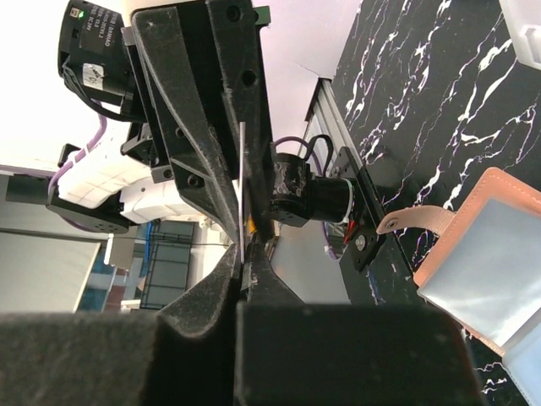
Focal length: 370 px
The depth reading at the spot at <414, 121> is 15.5 inches.
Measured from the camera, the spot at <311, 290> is 24.6 inches away.
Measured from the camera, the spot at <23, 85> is 26.3 inches away.
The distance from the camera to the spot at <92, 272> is 127.7 inches.
